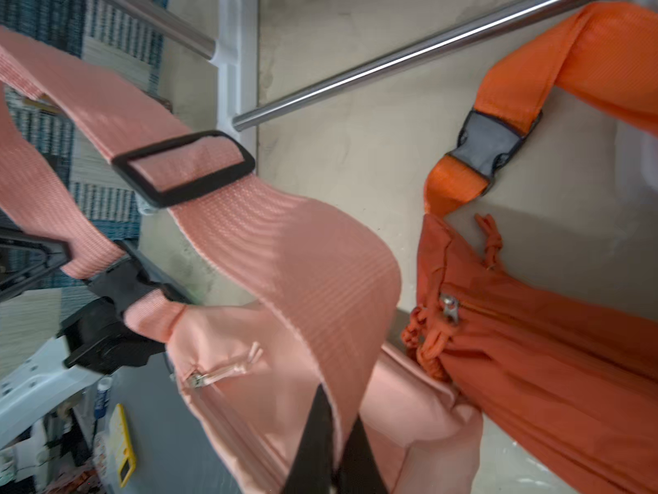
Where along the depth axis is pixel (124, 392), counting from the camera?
about 64.3 centimetres
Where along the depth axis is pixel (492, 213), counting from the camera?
about 21.6 centimetres
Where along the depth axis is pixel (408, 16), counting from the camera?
about 25.1 centimetres
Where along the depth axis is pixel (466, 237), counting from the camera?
about 22.7 centimetres
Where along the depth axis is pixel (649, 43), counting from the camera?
about 13.5 centimetres
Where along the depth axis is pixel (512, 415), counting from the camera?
about 16.6 centimetres
